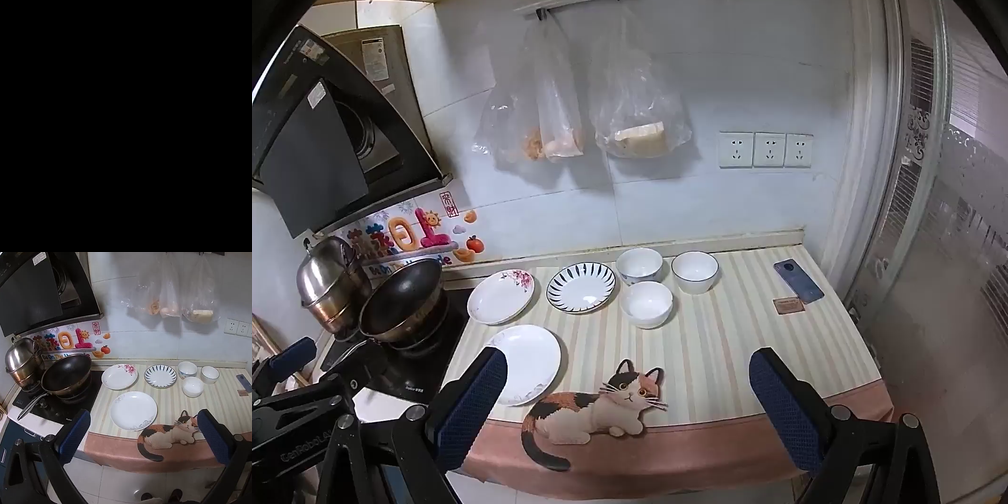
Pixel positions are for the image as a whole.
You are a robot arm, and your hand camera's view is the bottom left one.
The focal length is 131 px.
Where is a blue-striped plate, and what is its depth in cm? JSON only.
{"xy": [160, 376], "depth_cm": 75.3}
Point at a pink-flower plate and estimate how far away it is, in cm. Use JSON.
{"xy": [119, 376], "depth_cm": 76.6}
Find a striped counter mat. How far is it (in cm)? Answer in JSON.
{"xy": [223, 404], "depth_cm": 57.0}
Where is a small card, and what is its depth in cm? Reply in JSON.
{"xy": [243, 392], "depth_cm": 60.6}
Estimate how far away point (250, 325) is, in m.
0.558
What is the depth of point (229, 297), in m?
0.489
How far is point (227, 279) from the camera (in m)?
0.423
